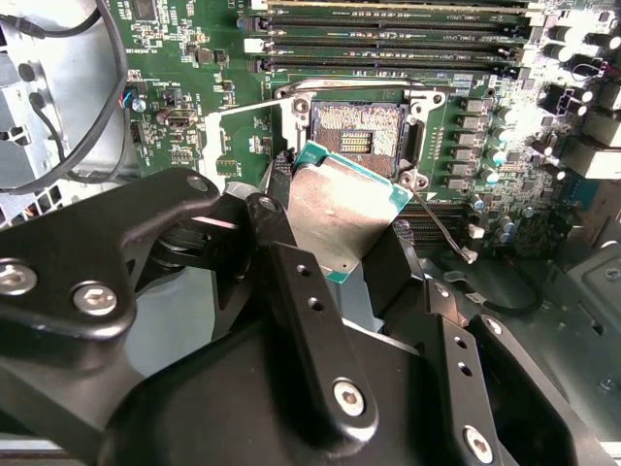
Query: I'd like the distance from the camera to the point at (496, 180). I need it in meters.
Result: 0.253 meters
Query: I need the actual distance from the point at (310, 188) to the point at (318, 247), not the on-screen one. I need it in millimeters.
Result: 26 millimeters
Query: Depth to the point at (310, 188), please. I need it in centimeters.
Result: 13.9 centimeters
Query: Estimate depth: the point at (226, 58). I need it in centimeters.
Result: 21.9 centimeters
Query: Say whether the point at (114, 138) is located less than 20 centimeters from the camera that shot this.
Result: no
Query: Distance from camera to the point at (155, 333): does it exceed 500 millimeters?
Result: no
